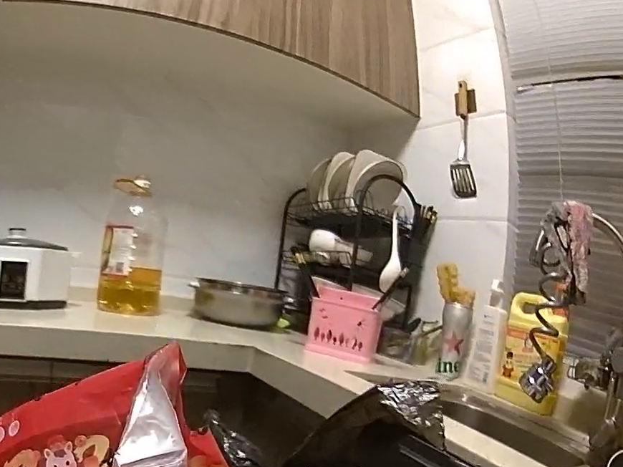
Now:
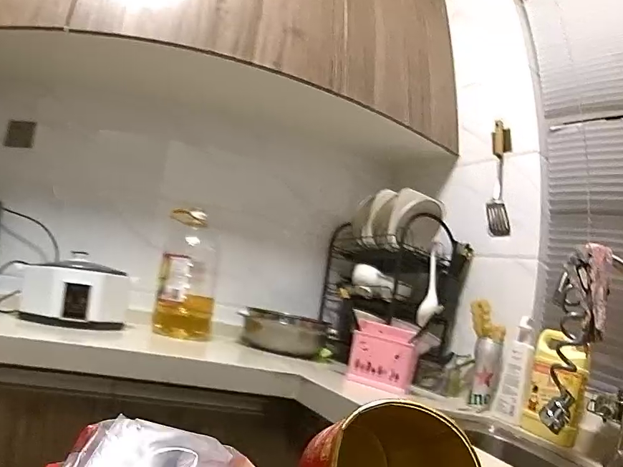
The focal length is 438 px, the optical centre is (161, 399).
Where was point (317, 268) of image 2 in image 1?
[271, 236]
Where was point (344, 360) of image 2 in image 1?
[303, 330]
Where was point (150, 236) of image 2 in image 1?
[94, 209]
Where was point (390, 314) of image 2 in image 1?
[350, 280]
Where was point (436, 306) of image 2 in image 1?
[400, 271]
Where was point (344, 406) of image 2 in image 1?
[303, 378]
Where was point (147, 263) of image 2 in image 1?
[90, 237]
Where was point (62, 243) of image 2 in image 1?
[1, 221]
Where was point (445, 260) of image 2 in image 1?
[407, 223]
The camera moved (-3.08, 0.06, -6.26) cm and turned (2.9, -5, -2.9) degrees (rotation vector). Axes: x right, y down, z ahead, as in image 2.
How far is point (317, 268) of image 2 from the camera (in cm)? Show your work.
In image 1: (271, 236)
Lens distortion: too large to triangulate
Depth ≈ 135.8 cm
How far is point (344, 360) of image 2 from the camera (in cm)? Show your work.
In image 1: (303, 330)
Lens distortion: too large to triangulate
Depth ≈ 124.6 cm
